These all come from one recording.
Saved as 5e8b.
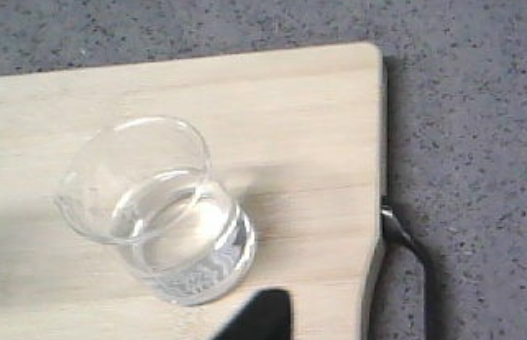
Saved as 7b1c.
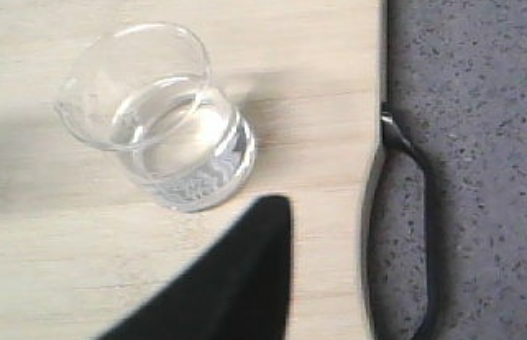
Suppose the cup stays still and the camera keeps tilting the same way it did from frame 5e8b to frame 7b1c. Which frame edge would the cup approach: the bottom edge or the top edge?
the top edge

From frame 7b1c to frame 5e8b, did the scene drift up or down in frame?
down

